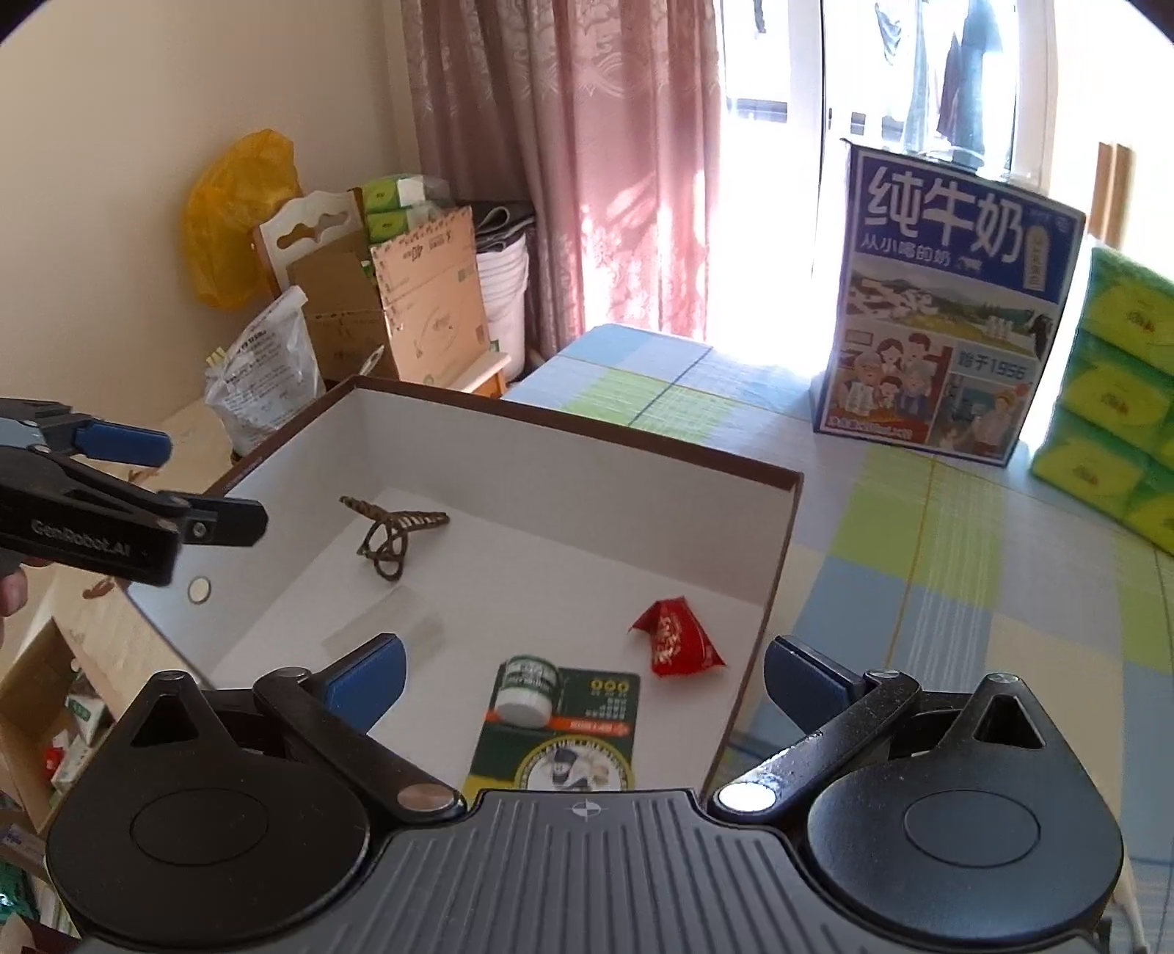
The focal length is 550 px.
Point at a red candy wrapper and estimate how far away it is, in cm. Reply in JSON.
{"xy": [677, 637], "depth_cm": 30.8}
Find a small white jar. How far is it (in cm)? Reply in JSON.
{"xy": [527, 688], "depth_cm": 29.1}
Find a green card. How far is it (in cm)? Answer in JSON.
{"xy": [566, 734], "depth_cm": 29.6}
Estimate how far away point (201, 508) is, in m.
0.161
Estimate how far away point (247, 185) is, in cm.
99.4
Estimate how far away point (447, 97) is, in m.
1.367
